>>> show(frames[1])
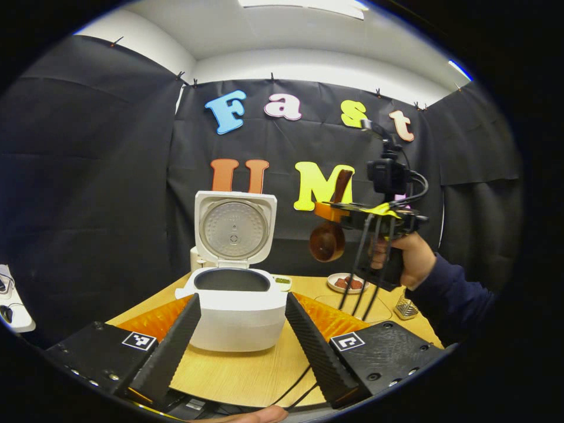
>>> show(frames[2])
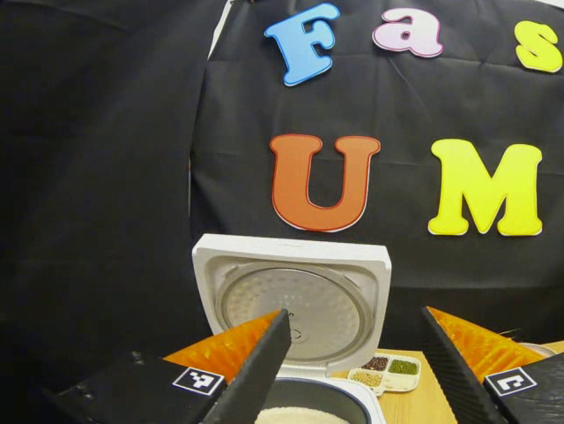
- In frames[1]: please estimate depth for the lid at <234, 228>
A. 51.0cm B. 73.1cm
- A. 51.0cm
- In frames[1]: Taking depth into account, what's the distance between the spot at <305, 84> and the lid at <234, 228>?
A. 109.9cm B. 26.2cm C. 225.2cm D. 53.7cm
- A. 109.9cm
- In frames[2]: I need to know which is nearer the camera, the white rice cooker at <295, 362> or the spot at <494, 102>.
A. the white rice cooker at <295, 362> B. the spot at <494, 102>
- A. the white rice cooker at <295, 362>
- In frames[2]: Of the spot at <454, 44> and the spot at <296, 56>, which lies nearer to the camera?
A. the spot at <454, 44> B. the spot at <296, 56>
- A. the spot at <454, 44>
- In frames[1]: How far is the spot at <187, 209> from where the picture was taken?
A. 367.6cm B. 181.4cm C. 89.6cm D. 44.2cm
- C. 89.6cm
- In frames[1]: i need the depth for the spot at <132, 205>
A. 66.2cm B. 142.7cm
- A. 66.2cm
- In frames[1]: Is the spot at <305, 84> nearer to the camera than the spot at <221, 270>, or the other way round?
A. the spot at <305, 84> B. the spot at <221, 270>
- B. the spot at <221, 270>
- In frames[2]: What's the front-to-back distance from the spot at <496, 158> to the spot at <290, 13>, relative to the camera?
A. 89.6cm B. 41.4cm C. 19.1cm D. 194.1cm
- C. 19.1cm
